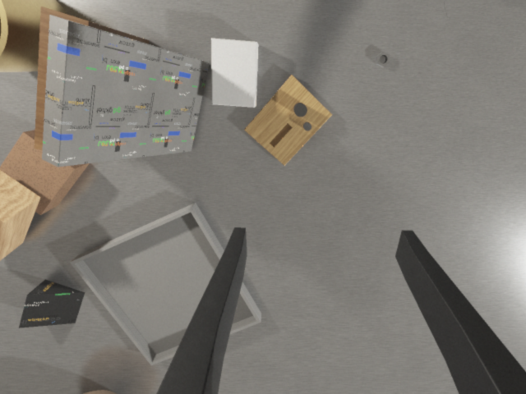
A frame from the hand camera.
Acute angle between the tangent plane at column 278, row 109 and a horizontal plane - 0°
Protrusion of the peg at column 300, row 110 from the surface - 0.7 inches
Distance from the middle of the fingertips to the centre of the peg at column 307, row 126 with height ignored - 1.4 inches
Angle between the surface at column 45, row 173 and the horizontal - 0°
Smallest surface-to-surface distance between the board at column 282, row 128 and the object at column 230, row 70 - 0.3 inches
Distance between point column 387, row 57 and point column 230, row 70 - 6.5 inches
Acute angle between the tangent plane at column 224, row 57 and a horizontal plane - 0°
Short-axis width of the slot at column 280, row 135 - 0.3 inches
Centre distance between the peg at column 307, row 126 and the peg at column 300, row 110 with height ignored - 0.8 inches
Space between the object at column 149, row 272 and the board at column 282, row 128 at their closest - 4.3 inches
